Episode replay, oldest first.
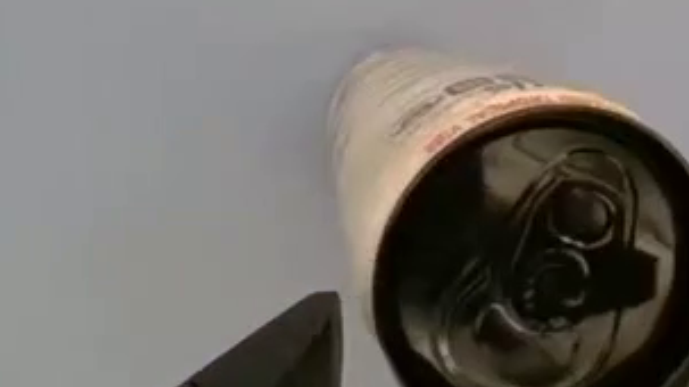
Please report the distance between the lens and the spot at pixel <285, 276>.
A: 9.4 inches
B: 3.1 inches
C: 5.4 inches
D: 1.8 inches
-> A
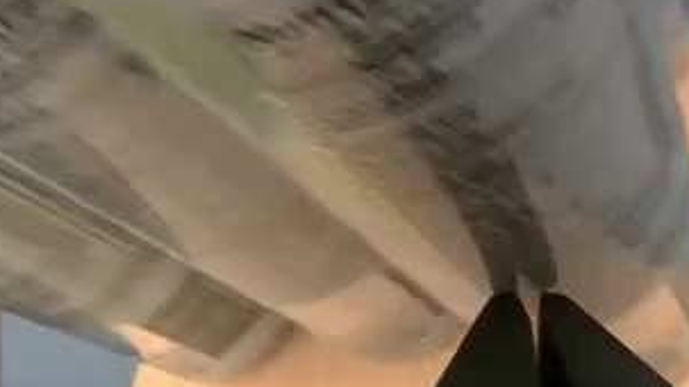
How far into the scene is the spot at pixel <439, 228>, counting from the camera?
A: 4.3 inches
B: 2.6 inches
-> A
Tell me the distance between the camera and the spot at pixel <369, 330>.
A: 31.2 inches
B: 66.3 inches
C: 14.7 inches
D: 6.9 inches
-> D
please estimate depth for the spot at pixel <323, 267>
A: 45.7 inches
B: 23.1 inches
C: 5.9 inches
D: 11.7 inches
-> C
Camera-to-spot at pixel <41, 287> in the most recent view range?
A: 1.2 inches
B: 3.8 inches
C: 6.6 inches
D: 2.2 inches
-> C
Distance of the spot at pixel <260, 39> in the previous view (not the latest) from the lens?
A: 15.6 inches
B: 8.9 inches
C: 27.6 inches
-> B
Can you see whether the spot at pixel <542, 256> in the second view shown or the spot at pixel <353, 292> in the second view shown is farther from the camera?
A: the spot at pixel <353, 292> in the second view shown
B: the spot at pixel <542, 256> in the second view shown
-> A
